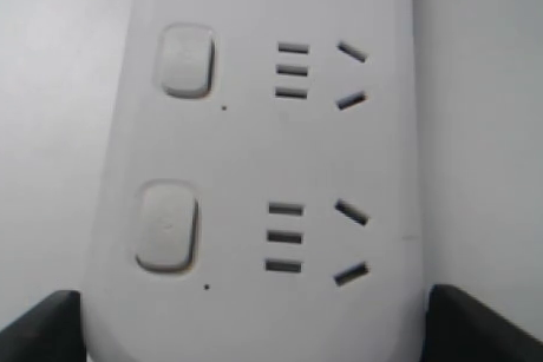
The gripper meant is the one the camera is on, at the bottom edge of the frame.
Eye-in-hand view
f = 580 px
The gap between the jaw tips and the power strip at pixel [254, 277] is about 2.2 cm.
